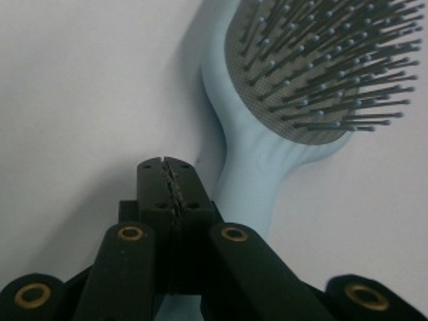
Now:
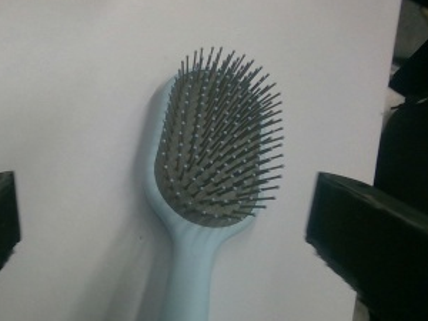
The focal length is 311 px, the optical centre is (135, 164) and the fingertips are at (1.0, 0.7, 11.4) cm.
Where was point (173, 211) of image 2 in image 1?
[243, 105]
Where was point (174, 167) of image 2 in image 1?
[256, 42]
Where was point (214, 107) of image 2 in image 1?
out of view
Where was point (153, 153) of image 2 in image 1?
[226, 18]
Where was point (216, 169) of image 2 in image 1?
[313, 60]
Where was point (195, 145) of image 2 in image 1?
[291, 21]
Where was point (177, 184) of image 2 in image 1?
[256, 66]
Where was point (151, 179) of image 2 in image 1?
[218, 51]
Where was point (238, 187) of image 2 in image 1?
[343, 93]
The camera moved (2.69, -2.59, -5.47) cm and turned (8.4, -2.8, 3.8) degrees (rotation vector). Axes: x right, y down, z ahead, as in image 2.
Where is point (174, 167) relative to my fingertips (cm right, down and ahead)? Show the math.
In image 1: (256, 42)
Lens distortion: small
Without the rotation = (256, 42) rotated by (-8.4, 2.8, -3.8) degrees = (261, 82)
Shift in x = 261 - 174 = 87 px
Pixels from centre = 261 - 135 = 126 px
Depth = (focal length * move right - pixels from centre * move ahead) / shift = (311 * 2.69 - 126 * (-5.47)) / 87 = (836.59 - (-689.22)) / 87 = 1525.81 / 87 = 17.5 cm
Right of the camera = (x - centre x) * depth / focal length = (174 - 135) * 17.5 / 311 = 2.2 cm
Down from the camera = (y - centre y) * depth / focal length = (167 - 164) * 17.5 / 311 = 0.2 cm
From the fingertips = (right, down, depth) - fingertips = (2.2, 0.2, 17.5) - (1.0, 0.7, 11.4) = (1.2, -0.5, 6.1) cm
Between the fingers? no
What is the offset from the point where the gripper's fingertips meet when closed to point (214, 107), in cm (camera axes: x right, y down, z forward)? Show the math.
In image 1: out of view, so can't triangulate
Estimated depth ≈ 19.2 cm
Right of the camera = (x - centre x) * depth / focal length = (214 - 135) * 19.2 / 311 = 4.9 cm
Down from the camera = (y - centre y) * depth / focal length = (107 - 164) * 19.2 / 311 = -3.5 cm
From the fingertips = (right, down, depth) - fingertips = (4.9, -3.5, 19.2) - (1.0, 0.7, 11.4) = (3.9, -4.2, 7.8) cm
Between the fingers? no
